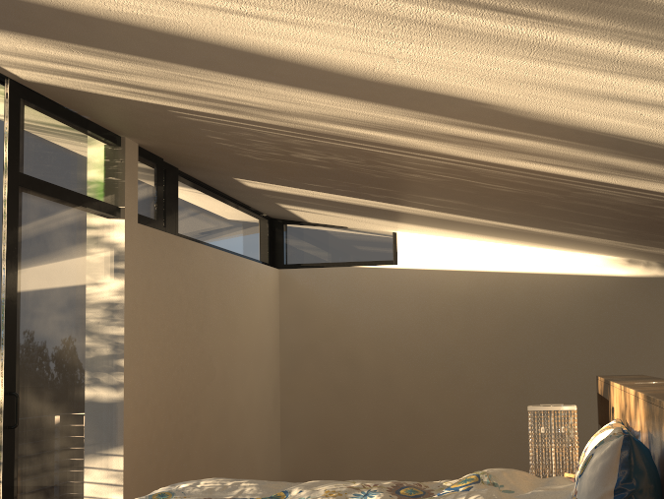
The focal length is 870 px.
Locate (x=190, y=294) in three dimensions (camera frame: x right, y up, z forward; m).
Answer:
(-0.98, -0.32, 6.21)

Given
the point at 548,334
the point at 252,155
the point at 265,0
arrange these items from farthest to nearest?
the point at 548,334 > the point at 252,155 > the point at 265,0

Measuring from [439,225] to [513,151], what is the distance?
301cm

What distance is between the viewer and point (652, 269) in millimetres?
7369

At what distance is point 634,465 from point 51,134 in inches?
140

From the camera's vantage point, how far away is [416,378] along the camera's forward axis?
306 inches

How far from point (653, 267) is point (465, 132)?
410cm

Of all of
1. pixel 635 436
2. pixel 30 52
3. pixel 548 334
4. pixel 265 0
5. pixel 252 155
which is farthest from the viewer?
pixel 548 334

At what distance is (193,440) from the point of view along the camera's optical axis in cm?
613

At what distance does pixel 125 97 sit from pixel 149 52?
884 mm

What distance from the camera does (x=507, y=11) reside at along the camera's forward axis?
8.25 ft

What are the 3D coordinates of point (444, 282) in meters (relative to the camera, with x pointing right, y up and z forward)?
(1.01, -0.30, 7.81)

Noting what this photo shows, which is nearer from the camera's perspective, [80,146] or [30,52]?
[30,52]

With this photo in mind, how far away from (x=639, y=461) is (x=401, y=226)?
5.50 m

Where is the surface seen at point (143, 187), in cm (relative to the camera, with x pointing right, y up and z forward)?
(-118, 39, 568)

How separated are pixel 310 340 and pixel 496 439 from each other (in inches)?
75.5

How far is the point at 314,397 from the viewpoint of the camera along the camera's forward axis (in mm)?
7979

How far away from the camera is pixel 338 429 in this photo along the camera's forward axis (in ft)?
25.9

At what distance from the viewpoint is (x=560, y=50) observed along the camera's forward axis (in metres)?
2.75

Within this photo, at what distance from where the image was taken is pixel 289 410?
802cm

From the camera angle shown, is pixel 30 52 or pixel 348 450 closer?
pixel 30 52

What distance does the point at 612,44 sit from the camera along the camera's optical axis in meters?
2.62

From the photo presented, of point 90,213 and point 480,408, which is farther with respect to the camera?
point 480,408
